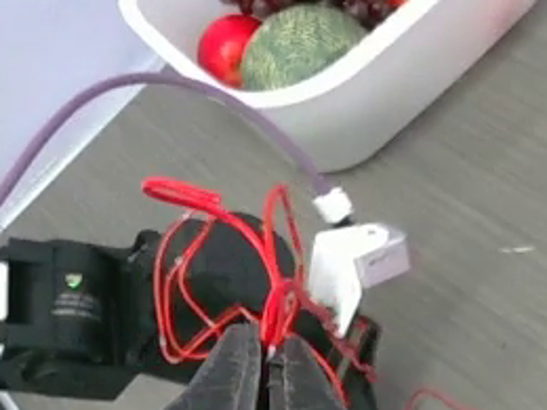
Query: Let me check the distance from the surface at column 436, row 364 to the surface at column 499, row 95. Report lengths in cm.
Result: 24 cm
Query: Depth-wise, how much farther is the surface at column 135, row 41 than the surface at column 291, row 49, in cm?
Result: 27 cm
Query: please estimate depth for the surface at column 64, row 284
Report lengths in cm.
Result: 44 cm
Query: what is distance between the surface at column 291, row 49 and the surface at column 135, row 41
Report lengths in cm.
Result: 32 cm
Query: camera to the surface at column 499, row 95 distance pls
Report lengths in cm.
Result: 70 cm
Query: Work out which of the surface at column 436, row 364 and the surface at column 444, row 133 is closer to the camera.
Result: the surface at column 436, row 364
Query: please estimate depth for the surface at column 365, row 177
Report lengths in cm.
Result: 71 cm
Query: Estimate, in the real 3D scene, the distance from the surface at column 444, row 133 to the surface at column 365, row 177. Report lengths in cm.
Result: 8 cm
